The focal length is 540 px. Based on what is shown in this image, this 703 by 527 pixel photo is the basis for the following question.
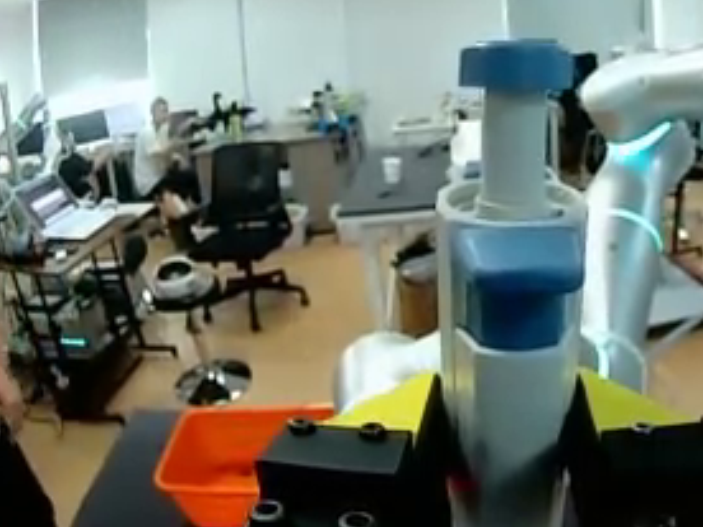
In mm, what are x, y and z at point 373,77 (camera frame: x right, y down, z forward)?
(167, -1769, 5002)

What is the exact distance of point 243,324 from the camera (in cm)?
284.0

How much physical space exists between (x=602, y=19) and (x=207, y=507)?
557.5 cm

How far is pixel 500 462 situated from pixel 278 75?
5.387 m

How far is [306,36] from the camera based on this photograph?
4938 millimetres

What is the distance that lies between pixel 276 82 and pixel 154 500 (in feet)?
16.181

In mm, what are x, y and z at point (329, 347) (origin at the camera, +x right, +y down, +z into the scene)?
(-110, 390, 2511)

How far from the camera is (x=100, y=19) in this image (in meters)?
5.104

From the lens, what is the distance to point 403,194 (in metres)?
1.979

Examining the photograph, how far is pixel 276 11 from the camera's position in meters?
4.882

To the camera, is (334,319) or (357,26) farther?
(357,26)

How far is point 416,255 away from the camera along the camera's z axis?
2.637 meters

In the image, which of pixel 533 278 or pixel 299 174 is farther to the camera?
pixel 299 174

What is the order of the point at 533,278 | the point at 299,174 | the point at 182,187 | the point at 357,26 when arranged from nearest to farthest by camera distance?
1. the point at 533,278
2. the point at 299,174
3. the point at 182,187
4. the point at 357,26

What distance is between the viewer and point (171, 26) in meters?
5.052

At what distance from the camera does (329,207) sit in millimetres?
4002

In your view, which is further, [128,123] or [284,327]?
[128,123]

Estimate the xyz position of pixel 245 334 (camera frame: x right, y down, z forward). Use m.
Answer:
(-0.550, 0.369, 2.736)

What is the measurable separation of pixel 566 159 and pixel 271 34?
3104 millimetres

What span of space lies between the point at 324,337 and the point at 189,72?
3765mm

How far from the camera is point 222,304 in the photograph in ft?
10.240

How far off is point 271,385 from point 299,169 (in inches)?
79.66

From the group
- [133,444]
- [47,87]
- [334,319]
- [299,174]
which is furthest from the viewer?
[47,87]
